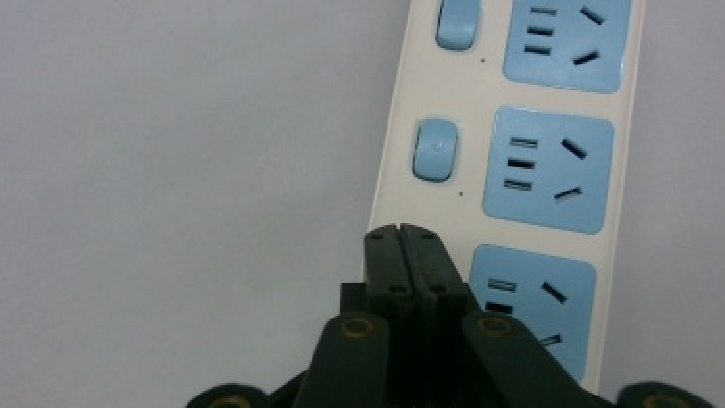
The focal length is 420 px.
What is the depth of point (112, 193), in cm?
16.4
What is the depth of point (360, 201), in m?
0.15
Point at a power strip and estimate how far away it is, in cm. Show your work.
Position in the image: (502, 168)
Opposite edges: (382, 165), (622, 196)
Size in the image = sqrt((622 - 382)^2 + (196 - 165)^2) = 242 px
Real size ≈ 7.0 cm
Depth = focal length * real size / size in the image = 420 * 7.0 / 242 = 12.1 cm
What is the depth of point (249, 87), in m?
0.16
